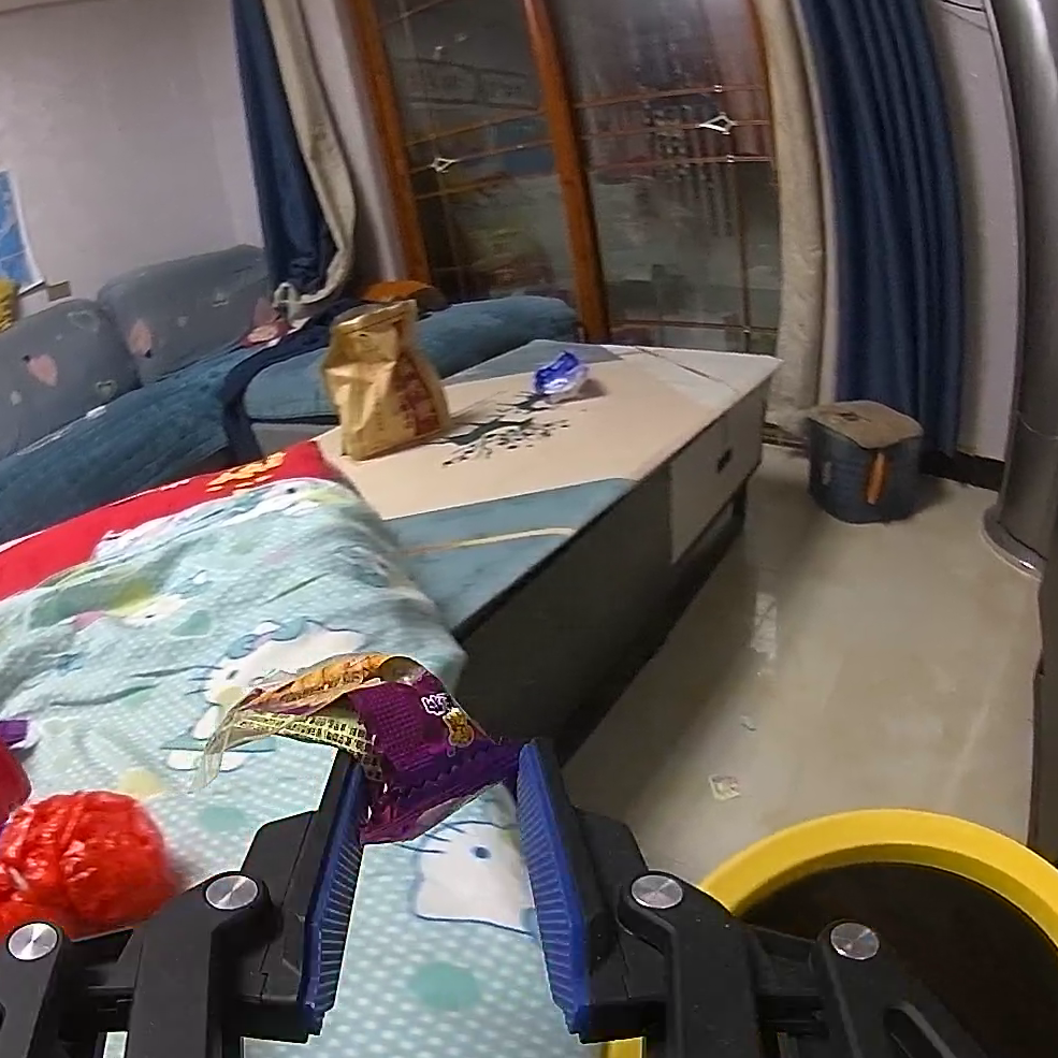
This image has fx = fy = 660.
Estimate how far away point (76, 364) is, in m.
2.317
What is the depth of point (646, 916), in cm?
7.3
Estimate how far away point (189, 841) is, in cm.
26.7
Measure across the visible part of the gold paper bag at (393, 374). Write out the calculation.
True span ≈ 18.1 cm
Endpoints: (328, 394), (429, 364)
Span in the image = √((429 - 328)² + (394 - 364)²) = 105 px
